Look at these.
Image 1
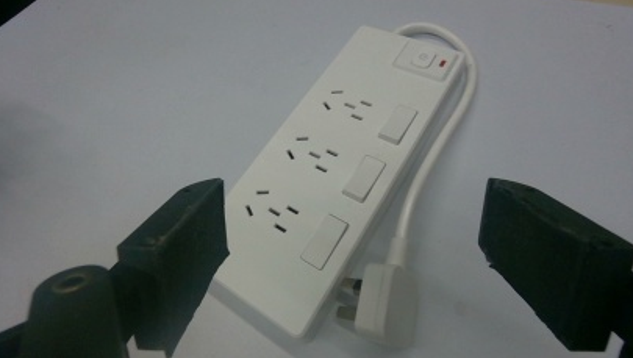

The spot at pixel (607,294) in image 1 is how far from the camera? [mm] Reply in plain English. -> It's about 65 mm away.
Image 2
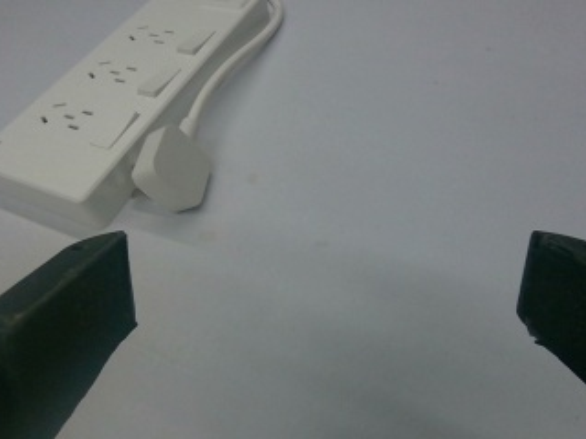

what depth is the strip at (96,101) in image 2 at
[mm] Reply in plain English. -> Approximately 238 mm.
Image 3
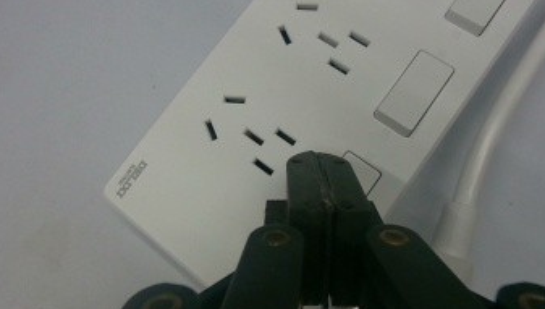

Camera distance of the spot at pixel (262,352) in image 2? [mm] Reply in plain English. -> The spot at pixel (262,352) in image 2 sits about 168 mm away.
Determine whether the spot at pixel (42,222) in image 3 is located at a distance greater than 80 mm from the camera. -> yep
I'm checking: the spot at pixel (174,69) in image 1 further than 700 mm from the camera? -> nope
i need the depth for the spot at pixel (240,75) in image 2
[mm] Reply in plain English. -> 280 mm or so.
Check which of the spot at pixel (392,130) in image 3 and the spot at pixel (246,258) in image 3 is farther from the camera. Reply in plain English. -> The spot at pixel (392,130) in image 3 is more distant.
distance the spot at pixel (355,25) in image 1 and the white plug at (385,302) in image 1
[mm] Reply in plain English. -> The distance is about 246 mm.
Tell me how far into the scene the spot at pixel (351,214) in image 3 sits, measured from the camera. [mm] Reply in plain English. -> The camera is 73 mm from the spot at pixel (351,214) in image 3.
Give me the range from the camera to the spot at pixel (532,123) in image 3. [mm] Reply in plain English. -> Around 133 mm.
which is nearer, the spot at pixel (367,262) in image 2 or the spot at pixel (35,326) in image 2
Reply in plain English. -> Looks like the spot at pixel (35,326) in image 2.
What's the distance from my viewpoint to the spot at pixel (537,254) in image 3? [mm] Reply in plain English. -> It's 123 mm away.
